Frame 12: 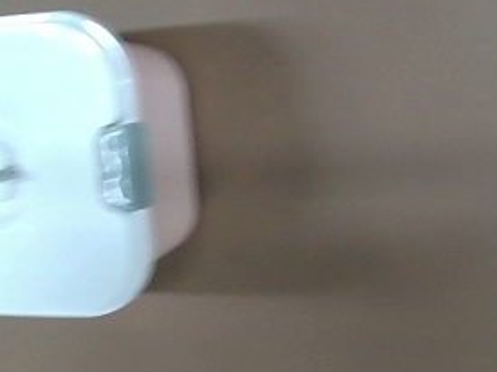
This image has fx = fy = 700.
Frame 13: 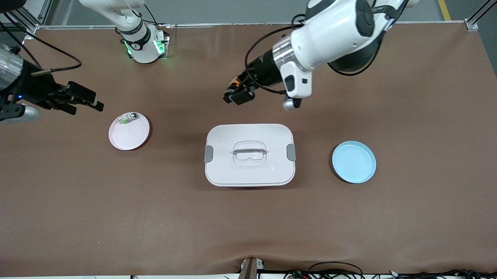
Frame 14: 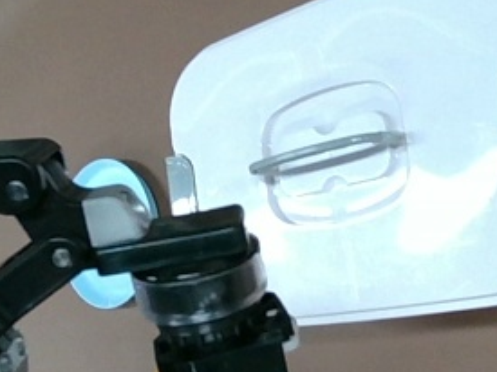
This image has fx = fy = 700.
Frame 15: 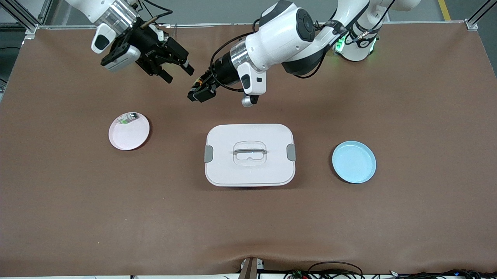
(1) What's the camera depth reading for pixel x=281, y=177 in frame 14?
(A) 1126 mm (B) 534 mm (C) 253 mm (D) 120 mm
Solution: B
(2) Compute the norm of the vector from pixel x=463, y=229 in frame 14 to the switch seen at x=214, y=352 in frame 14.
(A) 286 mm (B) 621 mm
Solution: A
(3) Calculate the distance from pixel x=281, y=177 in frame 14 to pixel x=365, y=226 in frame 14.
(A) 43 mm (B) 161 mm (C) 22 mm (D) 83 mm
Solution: D
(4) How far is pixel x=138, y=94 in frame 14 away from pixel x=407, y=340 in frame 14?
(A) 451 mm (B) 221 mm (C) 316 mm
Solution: A
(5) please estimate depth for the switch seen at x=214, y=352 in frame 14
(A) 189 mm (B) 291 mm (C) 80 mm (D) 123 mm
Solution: A
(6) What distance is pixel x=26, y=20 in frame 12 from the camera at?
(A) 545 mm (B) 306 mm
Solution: A
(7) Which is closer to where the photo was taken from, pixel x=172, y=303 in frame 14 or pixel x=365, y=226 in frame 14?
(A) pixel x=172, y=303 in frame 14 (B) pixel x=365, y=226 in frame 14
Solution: A
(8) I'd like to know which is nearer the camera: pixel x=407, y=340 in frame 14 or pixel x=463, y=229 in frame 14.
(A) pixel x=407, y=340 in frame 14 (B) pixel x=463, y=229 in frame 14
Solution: B
